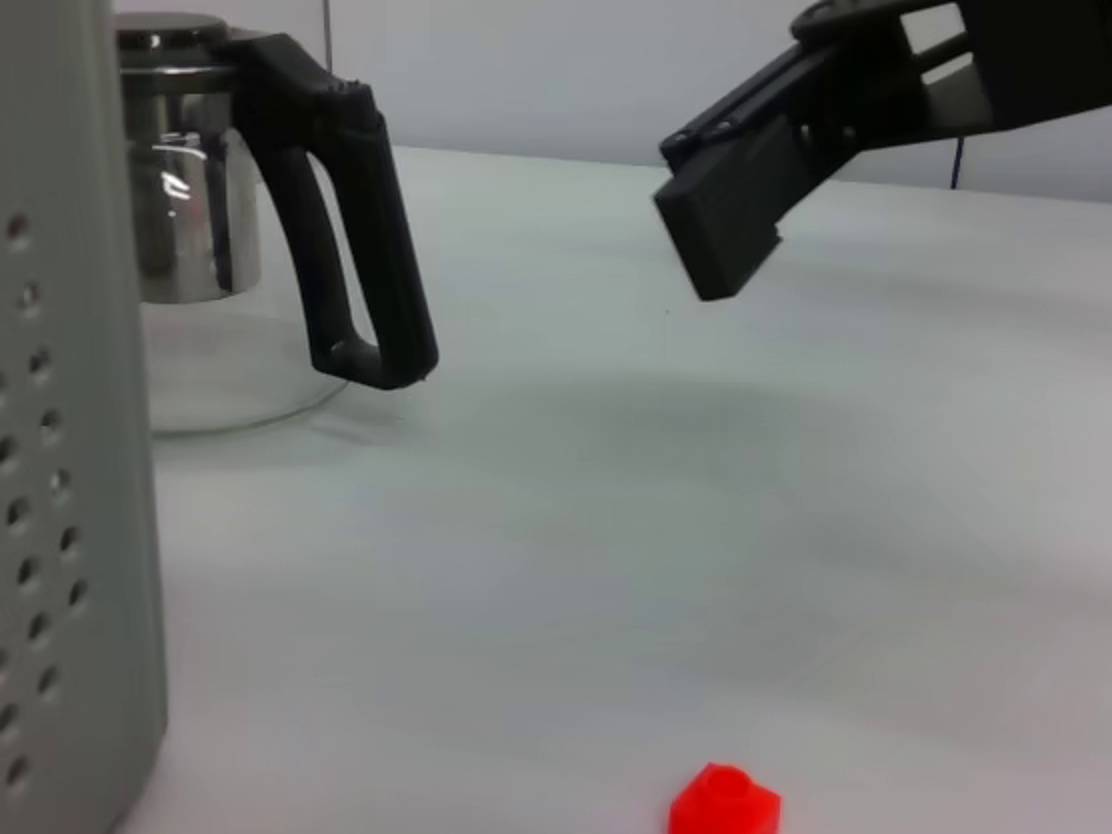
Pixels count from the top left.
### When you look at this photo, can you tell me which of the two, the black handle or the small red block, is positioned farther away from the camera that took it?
the black handle

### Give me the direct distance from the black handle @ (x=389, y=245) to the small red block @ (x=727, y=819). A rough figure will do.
Just about 20cm.

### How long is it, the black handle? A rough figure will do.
Around 11cm long.

